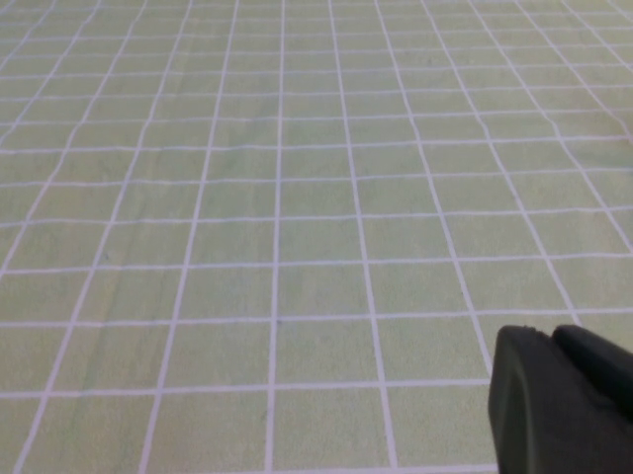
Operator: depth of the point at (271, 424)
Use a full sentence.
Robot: The point at (271, 424) lies at roughly 27.3 cm from the camera.
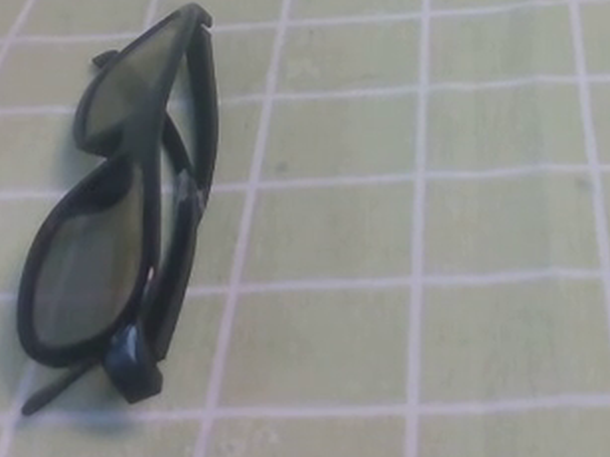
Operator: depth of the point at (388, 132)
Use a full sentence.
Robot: The point at (388, 132) lies at roughly 34.9 cm from the camera.
